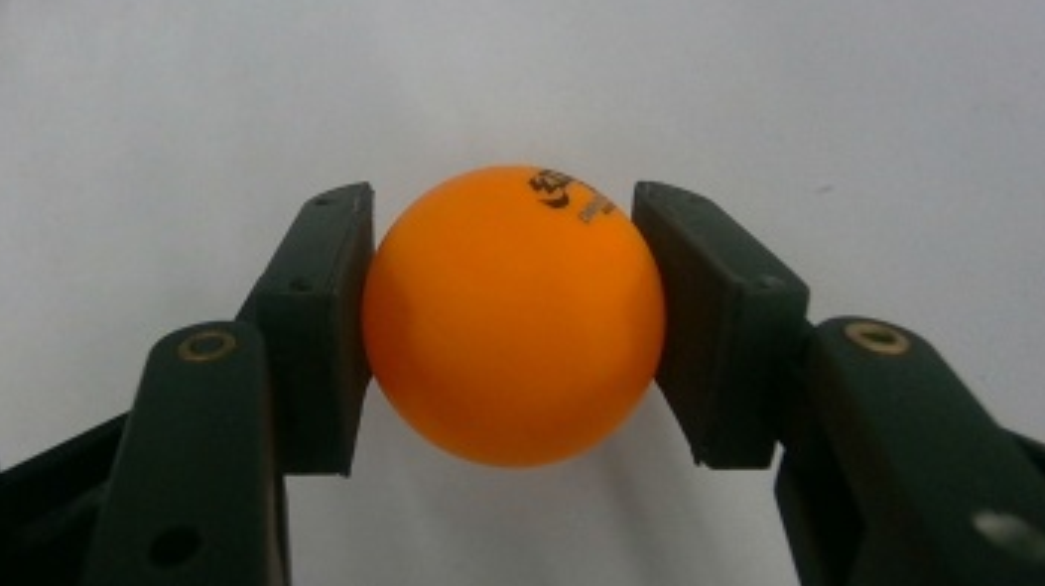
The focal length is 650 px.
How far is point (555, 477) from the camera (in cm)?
12.4
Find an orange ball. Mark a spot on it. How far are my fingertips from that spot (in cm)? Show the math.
Where the fingertips would meet: at (508, 287), depth: about 11.2 cm
Orange ball: at (513, 301), depth: about 8.1 cm
Ahead = object depth - fingertip depth = 8.1 - 11.2 = -3.1 cm
Right of the fingertips: about -0.2 cm
Down from the fingertips: about 0.0 cm
Straight-line distance = sqrt(ahead^2 + right^2 + down^2) = sqrt((-3.1)^2 + (-0.2)^2 + 0.0^2) = 3.1 cm
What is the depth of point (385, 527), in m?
0.125
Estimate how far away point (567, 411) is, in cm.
8.1
